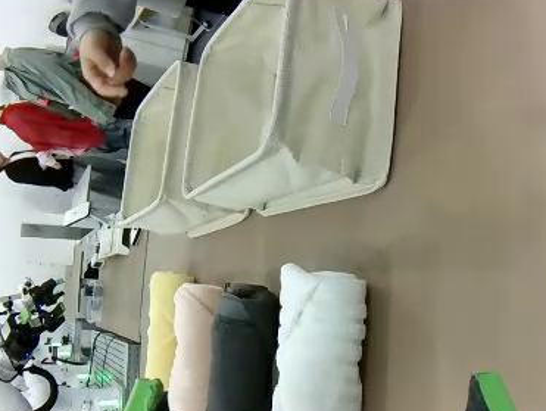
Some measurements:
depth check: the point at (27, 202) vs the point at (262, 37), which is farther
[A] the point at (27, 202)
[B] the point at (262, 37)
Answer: A
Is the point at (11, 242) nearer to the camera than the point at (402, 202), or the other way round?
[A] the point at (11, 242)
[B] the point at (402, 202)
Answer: B
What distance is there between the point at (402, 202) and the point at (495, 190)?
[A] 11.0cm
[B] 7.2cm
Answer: A
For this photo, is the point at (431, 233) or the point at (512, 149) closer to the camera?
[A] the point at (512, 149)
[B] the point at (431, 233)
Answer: A
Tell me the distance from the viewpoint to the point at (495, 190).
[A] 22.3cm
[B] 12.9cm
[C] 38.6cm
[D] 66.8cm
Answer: C
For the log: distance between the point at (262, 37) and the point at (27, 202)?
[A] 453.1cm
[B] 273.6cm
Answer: A
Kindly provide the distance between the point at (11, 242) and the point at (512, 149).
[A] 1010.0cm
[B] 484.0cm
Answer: B
